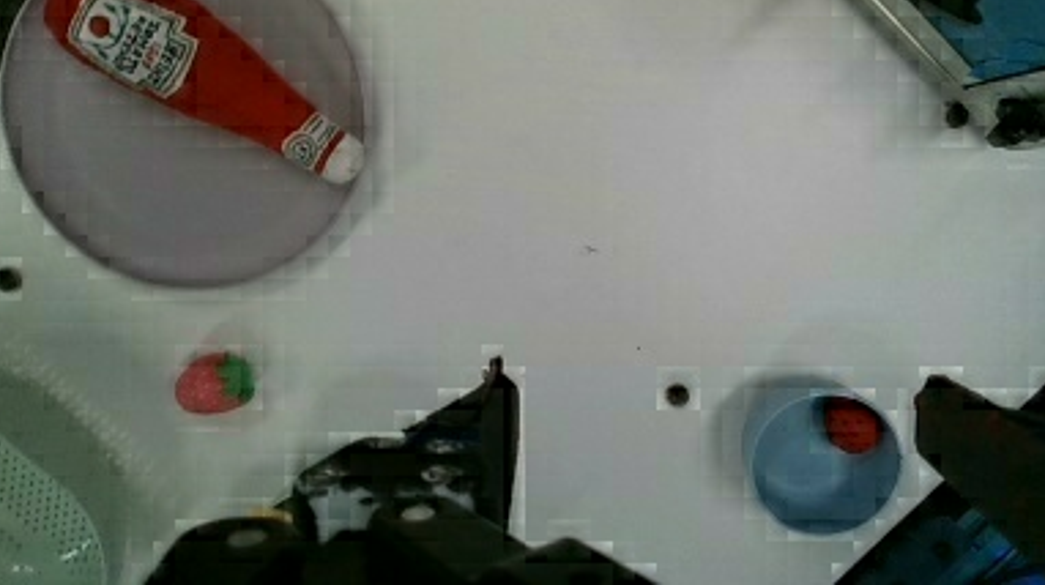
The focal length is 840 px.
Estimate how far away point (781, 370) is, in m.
0.59
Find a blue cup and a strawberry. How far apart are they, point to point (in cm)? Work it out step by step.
Blue cup: at (813, 468), depth ≈ 58.5 cm
Strawberry: at (214, 384), depth ≈ 55.0 cm
Gap in the image plane ≈ 40.6 cm
Depth gap = 58.5 − 55.0 = 3.5 cm
Total distance = √(gap in the image plane² + depth gap²) = √(40.6² + 3.5²) = 40.8 cm
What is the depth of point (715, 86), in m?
0.60
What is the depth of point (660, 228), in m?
0.59
